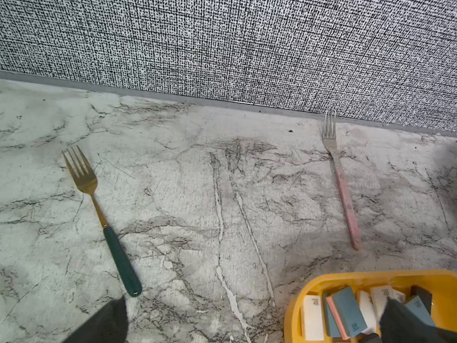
**Question:** On a slide of this picture viewed from its reverse side, which way from the pink-handled fork located at column 329, row 123 is the green-handled fork located at column 83, row 175, right or left?
**Answer:** Right

**Question:** Would cropping away the left half of this picture keep the pink-handled fork located at column 329, row 123 in view?
**Answer:** Yes

**Question:** Suppose the wrist-camera picture is spun 180 degrees. Of the pink-handled fork located at column 329, row 123 or the green-handled fork located at column 83, row 175, which ends up closer to the image's bottom?
**Answer:** The pink-handled fork

